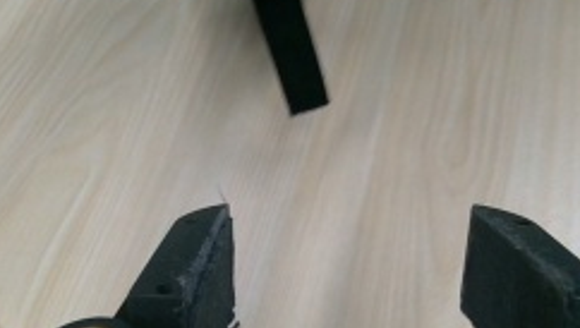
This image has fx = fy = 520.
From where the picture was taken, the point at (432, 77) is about 25.3 centimetres away.
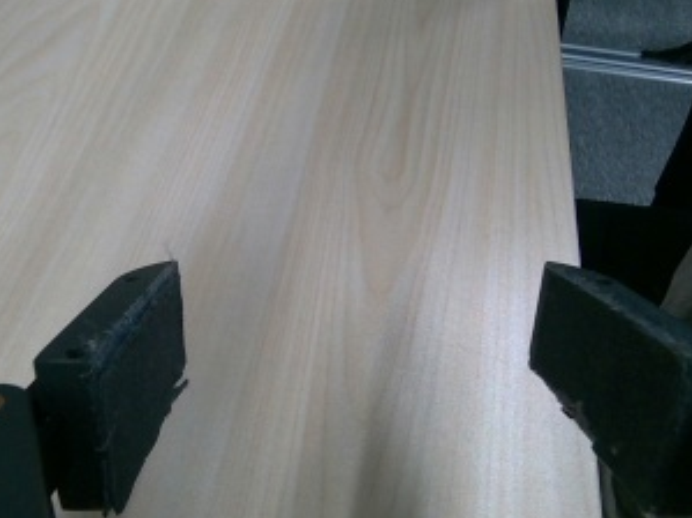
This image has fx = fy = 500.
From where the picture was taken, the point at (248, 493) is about 13.9 centimetres away.
